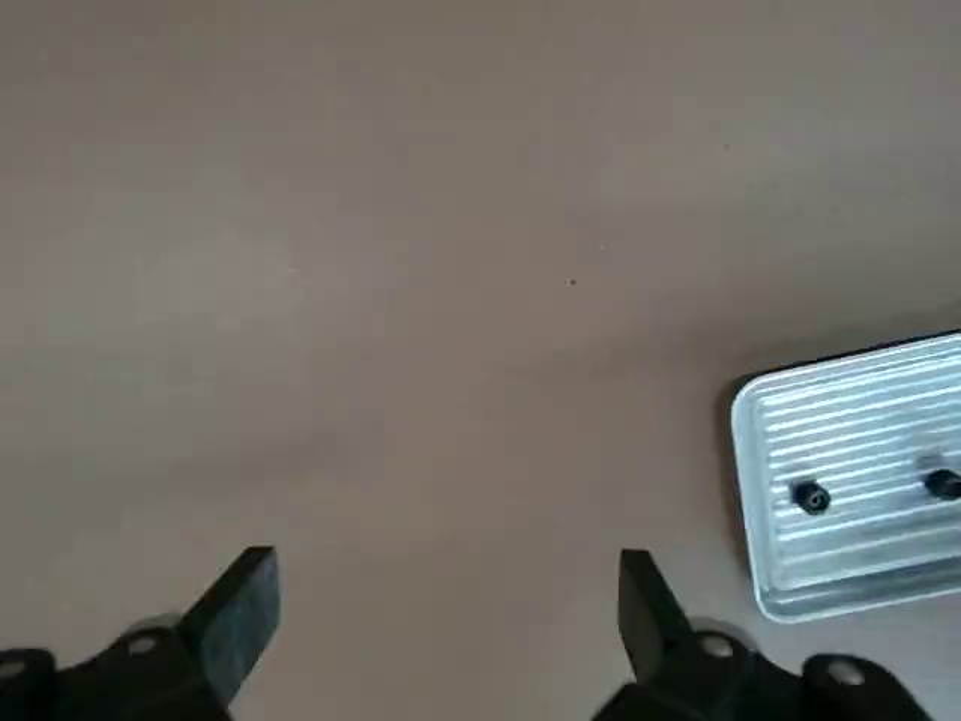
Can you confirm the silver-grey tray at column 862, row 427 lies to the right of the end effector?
yes

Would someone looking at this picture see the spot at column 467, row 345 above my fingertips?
Yes.

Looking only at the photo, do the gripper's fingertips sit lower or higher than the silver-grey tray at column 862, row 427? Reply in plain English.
The gripper's fingertips are lower in the photo.

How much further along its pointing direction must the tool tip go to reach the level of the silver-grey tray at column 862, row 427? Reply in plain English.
Roughly 0.274m.

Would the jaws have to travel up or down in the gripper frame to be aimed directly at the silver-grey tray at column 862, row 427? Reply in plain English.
You'd move down.

